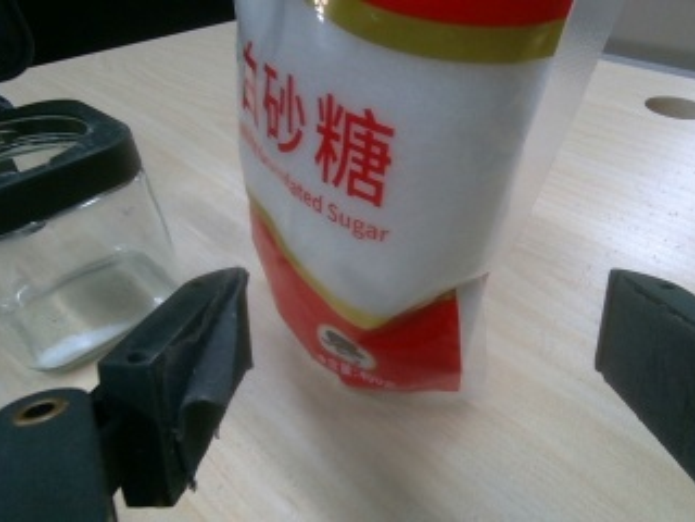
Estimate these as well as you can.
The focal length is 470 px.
- Point to a jar.
- 51,238
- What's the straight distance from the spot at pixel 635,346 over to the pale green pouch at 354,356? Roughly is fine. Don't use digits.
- not in the image
- pouch visible? Write 1 for yes and 0 for no.
- 1
